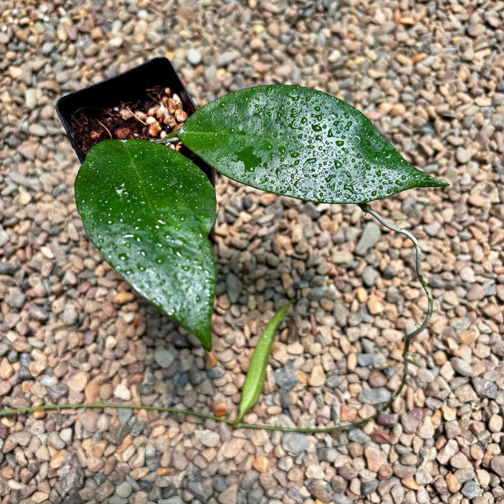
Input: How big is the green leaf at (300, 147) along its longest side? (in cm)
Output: 13.1 centimeters
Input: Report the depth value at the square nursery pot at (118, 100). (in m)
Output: 0.385 meters
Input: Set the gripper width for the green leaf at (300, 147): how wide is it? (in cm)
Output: 5.3 centimeters
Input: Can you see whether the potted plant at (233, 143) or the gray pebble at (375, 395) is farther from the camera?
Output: the gray pebble
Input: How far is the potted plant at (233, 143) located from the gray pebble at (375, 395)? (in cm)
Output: 17.9 centimeters
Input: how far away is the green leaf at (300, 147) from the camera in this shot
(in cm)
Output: 32.8 centimeters
